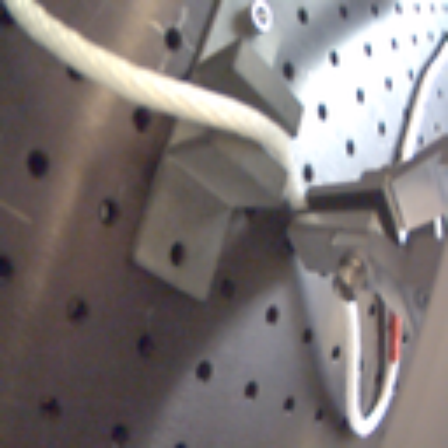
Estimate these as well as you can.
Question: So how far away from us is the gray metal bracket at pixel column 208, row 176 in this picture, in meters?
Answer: 0.116 m.

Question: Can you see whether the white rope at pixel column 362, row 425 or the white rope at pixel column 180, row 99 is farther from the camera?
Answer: The white rope at pixel column 362, row 425, by depth.

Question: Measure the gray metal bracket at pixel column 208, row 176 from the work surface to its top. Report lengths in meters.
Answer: Its top is 0.028 m up.

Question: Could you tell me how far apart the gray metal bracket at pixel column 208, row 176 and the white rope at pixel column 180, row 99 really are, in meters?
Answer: They're about 0.030 m apart.

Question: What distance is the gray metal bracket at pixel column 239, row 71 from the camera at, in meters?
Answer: It's 0.101 m away.

